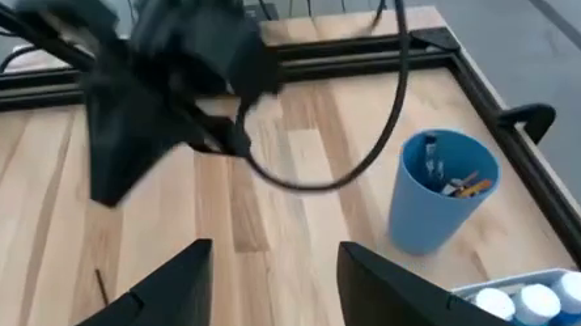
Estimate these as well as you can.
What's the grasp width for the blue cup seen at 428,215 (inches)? About 3.2 inches
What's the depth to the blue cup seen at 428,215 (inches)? About 15.5 inches
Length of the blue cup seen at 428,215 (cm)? About 12.5 centimeters
